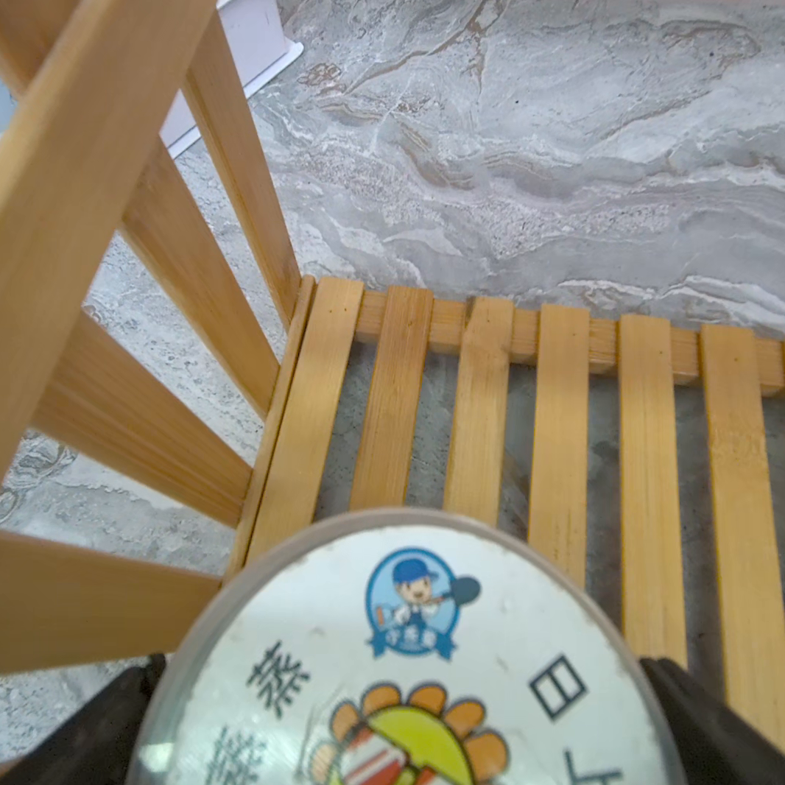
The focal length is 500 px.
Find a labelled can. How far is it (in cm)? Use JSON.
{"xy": [466, 727], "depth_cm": 6.8}
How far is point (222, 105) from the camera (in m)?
0.123
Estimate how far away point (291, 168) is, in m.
0.254
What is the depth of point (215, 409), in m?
0.209
